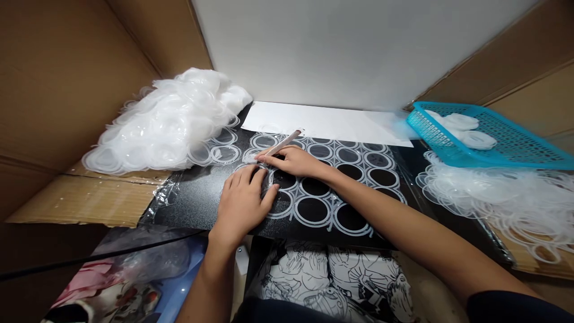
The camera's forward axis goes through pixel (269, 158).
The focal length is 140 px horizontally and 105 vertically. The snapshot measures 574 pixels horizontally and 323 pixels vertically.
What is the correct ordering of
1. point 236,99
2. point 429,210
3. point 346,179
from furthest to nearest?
point 236,99 > point 429,210 > point 346,179

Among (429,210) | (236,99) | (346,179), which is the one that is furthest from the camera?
(236,99)

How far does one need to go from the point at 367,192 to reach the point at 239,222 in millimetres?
209

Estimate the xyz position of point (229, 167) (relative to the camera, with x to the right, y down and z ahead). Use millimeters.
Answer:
(-92, 28, 318)

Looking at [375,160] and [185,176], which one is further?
[375,160]

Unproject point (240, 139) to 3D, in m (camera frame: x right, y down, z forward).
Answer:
(-0.078, -0.068, 0.374)

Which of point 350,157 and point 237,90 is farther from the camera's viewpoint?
point 237,90

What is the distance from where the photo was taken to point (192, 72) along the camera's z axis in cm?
35.7

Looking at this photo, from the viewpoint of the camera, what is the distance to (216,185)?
0.291 metres

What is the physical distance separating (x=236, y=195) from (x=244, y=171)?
6.1 cm

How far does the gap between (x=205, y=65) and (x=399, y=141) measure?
60.2 centimetres

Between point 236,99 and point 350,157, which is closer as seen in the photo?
point 350,157

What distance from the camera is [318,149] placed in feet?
1.180

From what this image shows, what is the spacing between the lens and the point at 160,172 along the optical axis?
0.296 m

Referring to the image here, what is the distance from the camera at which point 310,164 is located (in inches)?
10.08

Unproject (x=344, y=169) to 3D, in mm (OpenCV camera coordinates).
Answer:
(177, 33, 330)

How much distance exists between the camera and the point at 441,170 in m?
0.318

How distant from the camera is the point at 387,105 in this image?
1.497ft

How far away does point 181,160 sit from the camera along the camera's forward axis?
257mm

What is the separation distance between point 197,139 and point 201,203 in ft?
0.565

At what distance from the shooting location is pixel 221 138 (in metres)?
0.362

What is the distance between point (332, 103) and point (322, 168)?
1.203 feet

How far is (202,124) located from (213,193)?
0.196 metres
